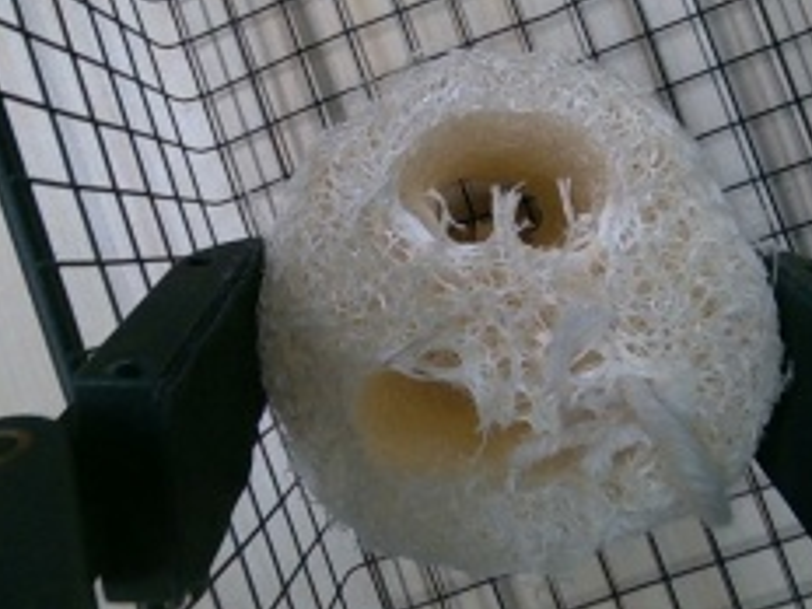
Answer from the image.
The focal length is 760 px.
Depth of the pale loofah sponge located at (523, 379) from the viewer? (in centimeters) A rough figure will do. 8
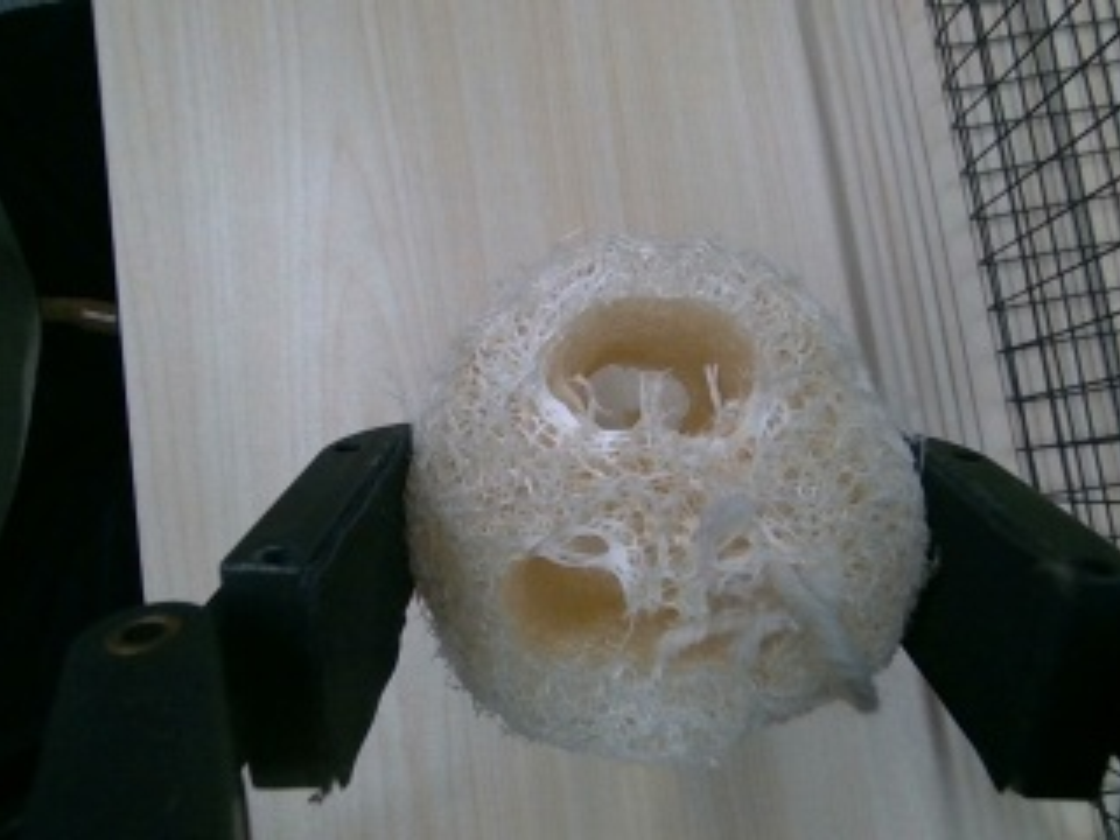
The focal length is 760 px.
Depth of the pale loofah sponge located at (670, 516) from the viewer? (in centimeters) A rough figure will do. 8
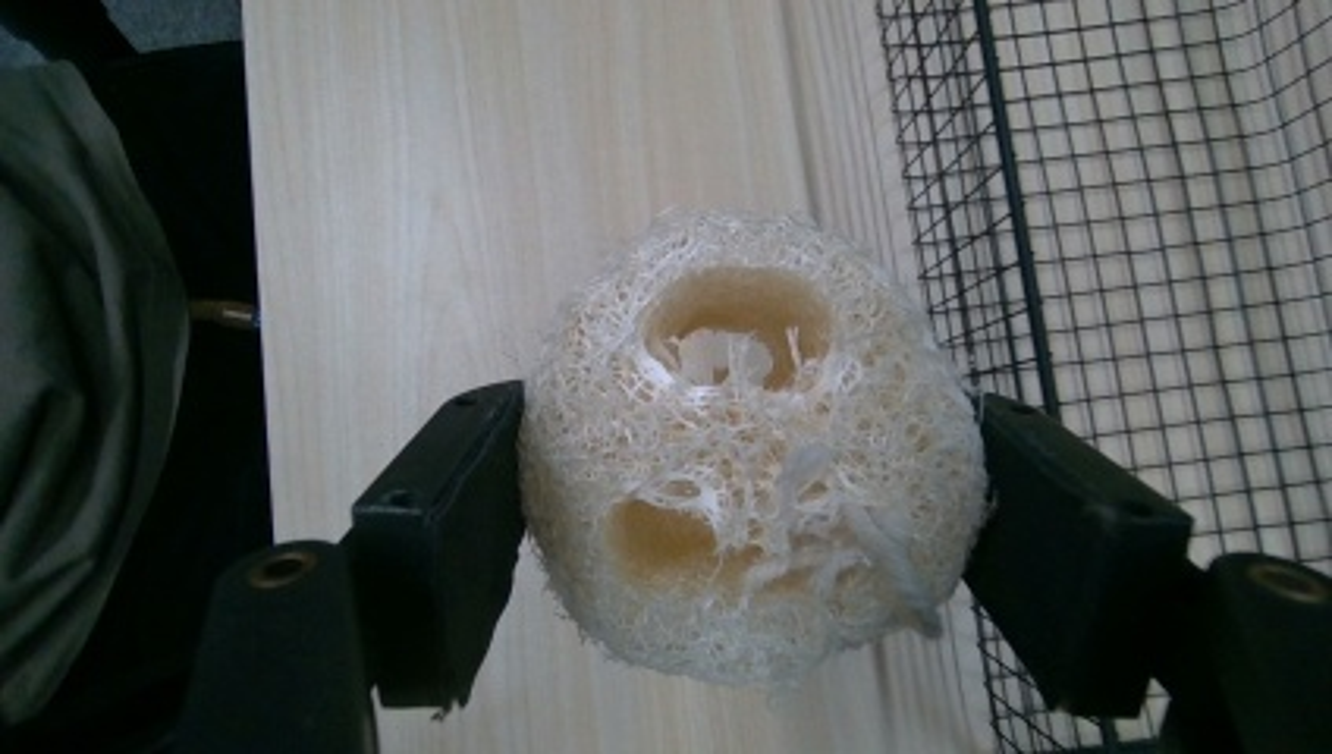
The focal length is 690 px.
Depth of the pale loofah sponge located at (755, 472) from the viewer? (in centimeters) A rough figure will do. 8
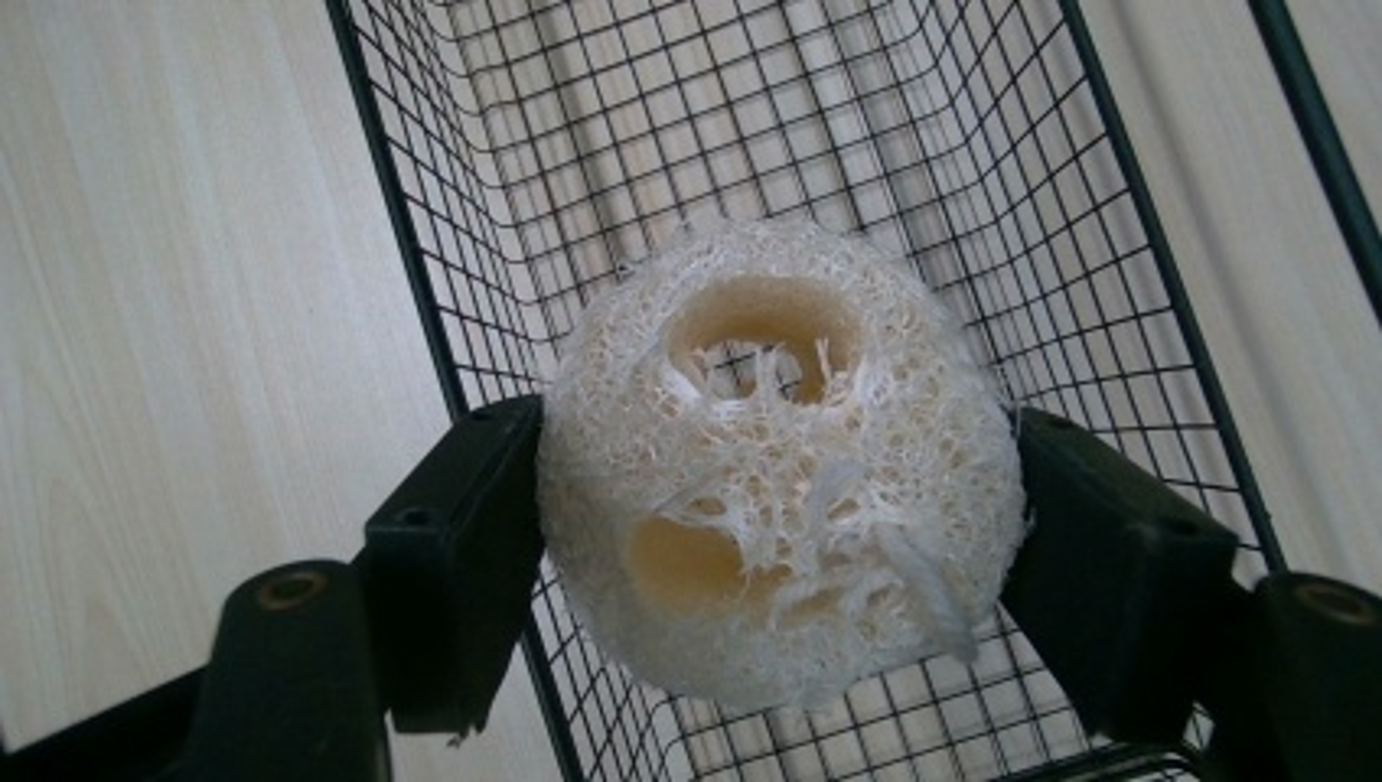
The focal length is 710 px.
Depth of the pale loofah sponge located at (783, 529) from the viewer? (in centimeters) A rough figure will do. 8
